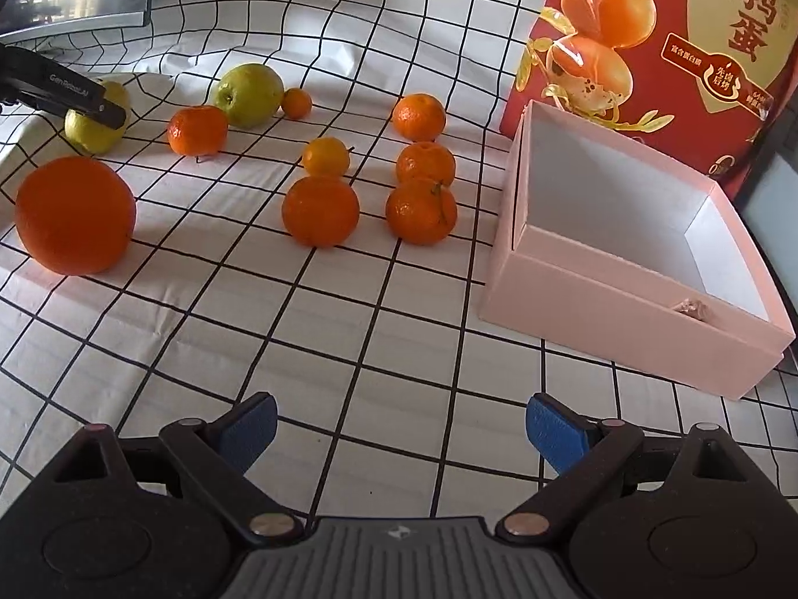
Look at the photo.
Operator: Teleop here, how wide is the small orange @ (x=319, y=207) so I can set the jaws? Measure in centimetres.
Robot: 4.5 cm
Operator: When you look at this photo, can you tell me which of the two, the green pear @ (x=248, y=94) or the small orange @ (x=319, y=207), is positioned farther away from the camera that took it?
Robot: the green pear
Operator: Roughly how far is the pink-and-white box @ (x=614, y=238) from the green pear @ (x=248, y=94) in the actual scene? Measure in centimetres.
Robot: 32.1 cm
